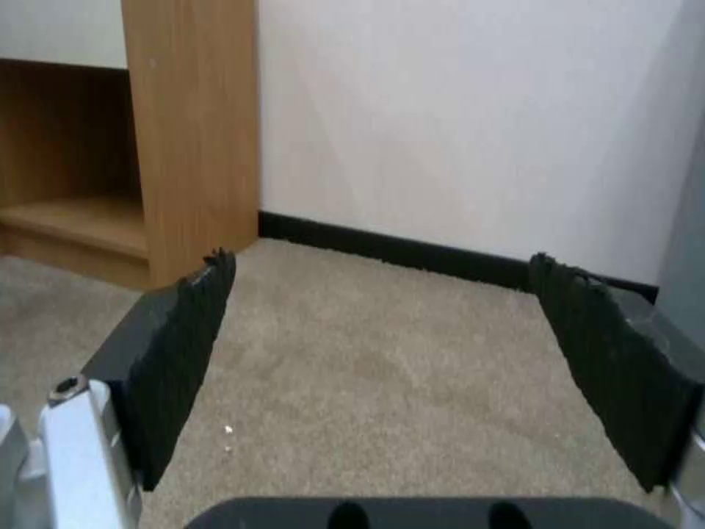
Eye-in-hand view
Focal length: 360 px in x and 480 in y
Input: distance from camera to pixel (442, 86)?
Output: about 69.1 cm
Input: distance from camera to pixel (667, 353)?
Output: about 7.4 cm
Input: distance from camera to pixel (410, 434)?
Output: about 40.6 cm
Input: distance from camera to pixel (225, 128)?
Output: about 72.0 cm
